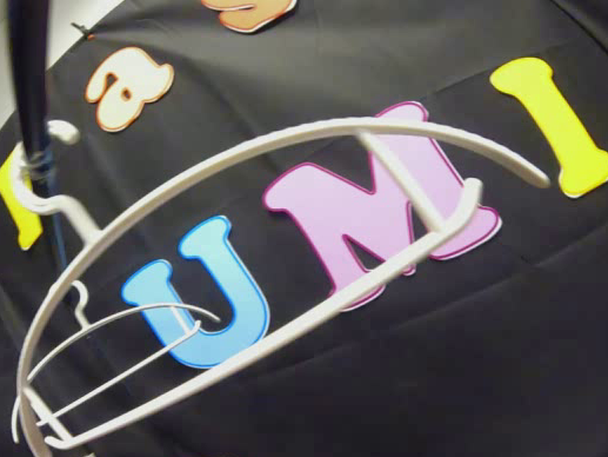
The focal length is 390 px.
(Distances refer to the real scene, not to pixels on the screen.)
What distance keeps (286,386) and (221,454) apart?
0.931 ft

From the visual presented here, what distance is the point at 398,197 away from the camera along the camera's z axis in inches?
25.31

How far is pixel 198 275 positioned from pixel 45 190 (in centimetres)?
56.0

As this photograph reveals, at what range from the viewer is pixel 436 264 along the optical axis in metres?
0.632

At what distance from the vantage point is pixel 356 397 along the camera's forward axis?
2.175ft

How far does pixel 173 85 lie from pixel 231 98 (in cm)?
14.7

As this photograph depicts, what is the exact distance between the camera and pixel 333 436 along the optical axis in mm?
671

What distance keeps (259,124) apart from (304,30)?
0.258 m

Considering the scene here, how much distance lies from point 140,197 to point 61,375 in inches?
25.55

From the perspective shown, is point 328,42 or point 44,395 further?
point 44,395

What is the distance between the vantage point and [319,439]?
677mm

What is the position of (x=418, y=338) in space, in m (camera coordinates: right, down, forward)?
(0.217, 0.212, 0.640)

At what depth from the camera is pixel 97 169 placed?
78.5 cm

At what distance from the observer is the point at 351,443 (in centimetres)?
66.3

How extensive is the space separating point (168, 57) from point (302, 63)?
12.04 inches

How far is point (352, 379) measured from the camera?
2.178 feet

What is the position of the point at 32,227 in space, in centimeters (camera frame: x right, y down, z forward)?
(-74.6, -3.7, 85.7)

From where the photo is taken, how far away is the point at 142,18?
0.756 metres

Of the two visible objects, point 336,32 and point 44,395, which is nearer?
point 336,32

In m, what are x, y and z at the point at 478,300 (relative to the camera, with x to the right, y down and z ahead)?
(0.319, 0.125, 0.616)
